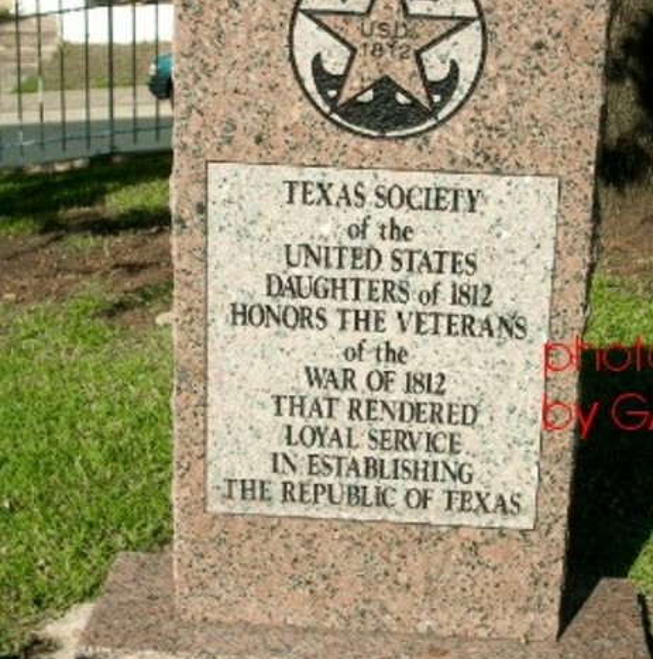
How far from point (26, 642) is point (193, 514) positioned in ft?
2.33

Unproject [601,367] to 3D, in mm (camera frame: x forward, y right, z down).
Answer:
(6194, 1123, 156)

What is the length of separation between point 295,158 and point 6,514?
76.8 inches

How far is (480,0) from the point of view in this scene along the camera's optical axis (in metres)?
3.70

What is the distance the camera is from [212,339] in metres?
4.05

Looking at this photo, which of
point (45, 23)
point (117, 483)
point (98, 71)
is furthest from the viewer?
point (45, 23)

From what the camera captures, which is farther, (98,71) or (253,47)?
(98,71)

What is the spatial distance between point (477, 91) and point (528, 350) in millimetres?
701

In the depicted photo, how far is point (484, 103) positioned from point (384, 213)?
0.38 metres

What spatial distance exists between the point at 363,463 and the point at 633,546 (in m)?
1.21

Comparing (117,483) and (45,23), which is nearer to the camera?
(117,483)

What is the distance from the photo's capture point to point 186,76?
380 centimetres

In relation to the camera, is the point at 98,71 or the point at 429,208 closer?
the point at 429,208

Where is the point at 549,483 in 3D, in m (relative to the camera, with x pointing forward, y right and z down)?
(4.08, 0.60, 0.41)

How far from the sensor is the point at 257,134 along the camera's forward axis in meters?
3.85

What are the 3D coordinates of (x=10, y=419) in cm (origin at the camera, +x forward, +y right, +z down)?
(588, -121, 34)

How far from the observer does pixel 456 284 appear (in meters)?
3.95

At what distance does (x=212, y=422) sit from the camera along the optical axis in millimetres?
4120

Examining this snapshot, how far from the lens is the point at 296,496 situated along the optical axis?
416cm

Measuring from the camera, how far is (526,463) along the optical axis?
407cm

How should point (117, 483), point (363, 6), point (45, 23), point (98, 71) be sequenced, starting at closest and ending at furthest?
point (363, 6) < point (117, 483) < point (98, 71) < point (45, 23)

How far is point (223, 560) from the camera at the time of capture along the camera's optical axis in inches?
165

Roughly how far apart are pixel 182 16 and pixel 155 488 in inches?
82.1
